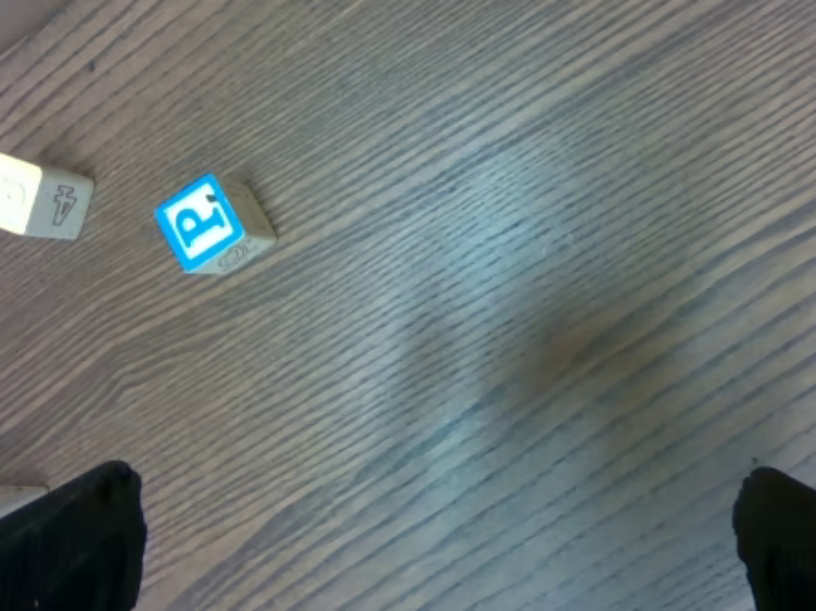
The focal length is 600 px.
- the cube @ (28, 199) along-axis distance ahead of gripper: 16.3cm
- gripper lateral delta to the cube @ (28, 199): 17.7cm to the left
